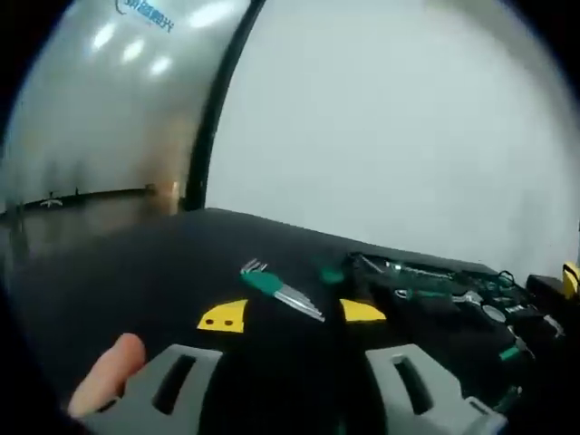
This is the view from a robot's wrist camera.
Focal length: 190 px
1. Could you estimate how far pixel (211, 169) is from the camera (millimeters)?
634 mm.
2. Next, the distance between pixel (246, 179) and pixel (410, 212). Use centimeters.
55.1 cm.
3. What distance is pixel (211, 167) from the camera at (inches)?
24.9 in.
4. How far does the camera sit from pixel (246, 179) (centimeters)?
61.9 cm.
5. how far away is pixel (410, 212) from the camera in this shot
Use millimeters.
534 mm.
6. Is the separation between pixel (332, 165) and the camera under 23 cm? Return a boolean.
False
